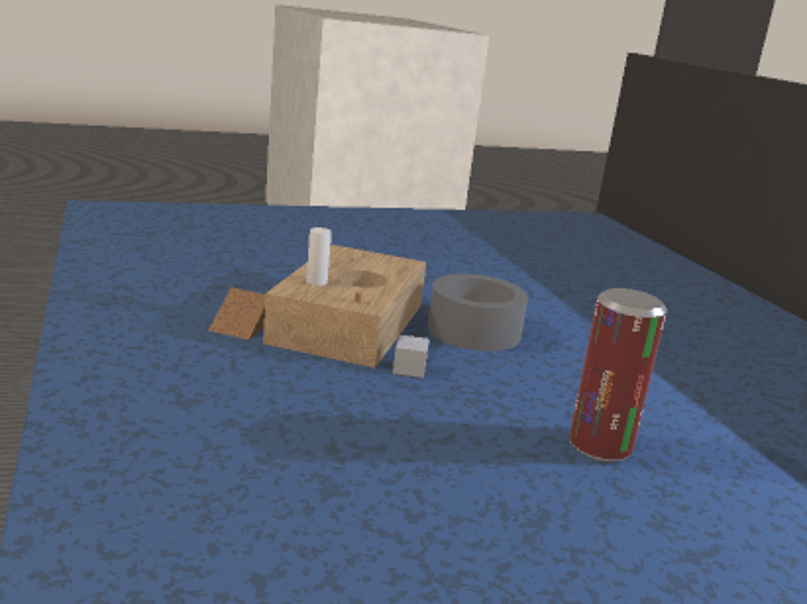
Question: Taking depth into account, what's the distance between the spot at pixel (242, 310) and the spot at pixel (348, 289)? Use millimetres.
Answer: 111

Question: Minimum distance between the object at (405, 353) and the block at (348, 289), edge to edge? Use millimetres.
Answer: 14

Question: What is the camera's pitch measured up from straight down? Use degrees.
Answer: 69

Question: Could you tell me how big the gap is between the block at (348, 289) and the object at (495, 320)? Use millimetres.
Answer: 20

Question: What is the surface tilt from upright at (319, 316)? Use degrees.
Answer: 0

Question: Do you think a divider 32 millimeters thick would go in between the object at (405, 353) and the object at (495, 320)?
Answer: yes

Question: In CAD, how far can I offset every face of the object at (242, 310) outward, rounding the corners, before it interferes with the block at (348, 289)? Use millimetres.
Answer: 15

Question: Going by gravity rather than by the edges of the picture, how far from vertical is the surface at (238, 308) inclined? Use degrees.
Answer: 57

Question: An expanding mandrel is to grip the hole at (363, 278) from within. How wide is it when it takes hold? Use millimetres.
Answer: 52

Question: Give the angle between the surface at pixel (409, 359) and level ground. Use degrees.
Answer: 89

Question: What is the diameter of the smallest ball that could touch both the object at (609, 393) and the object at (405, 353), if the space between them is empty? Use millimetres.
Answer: 149

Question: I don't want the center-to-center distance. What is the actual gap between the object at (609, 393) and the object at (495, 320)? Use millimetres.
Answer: 164

